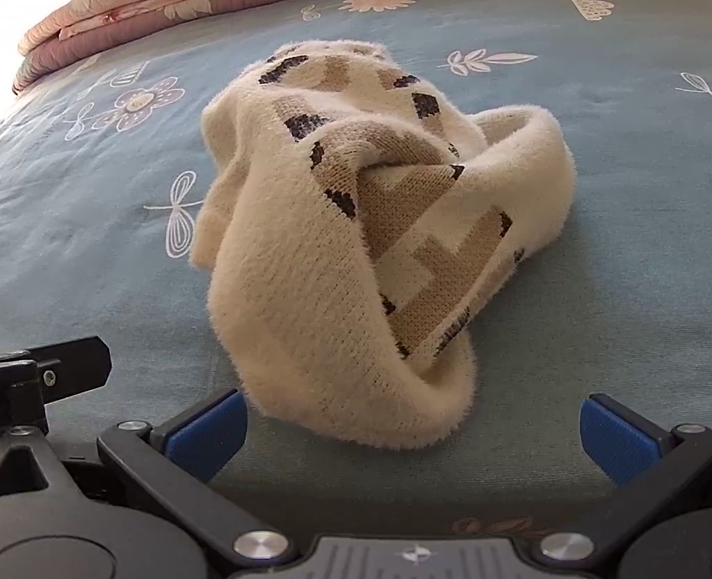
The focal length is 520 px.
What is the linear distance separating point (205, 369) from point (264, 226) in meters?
0.152

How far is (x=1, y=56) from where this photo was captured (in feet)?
5.245

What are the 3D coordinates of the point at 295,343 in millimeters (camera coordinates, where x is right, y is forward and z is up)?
(-30, 257, -27)

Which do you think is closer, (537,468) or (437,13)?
(537,468)

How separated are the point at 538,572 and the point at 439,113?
295mm

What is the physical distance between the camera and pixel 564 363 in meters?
0.295

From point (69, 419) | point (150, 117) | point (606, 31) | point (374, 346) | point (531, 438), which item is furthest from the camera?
point (150, 117)

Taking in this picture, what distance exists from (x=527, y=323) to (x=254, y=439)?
189 mm

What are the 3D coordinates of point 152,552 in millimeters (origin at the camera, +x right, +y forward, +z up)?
(-26, 55, -32)

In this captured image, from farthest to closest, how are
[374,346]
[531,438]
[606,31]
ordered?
[606,31]
[531,438]
[374,346]

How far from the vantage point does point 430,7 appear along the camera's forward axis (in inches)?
31.21

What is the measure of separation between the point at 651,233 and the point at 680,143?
14.2 cm

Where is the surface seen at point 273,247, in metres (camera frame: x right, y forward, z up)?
(-0.040, 0.250, 0.020)

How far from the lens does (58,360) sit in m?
0.149

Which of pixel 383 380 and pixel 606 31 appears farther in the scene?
pixel 606 31

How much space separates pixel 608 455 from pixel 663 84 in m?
0.550

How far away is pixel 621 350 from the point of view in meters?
0.290

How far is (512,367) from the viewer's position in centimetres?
30.3

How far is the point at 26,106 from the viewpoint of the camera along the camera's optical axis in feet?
3.324

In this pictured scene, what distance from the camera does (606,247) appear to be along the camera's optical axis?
1.138ft

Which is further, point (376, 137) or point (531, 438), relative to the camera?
point (531, 438)

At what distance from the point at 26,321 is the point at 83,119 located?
492 millimetres

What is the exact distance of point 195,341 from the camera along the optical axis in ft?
1.251
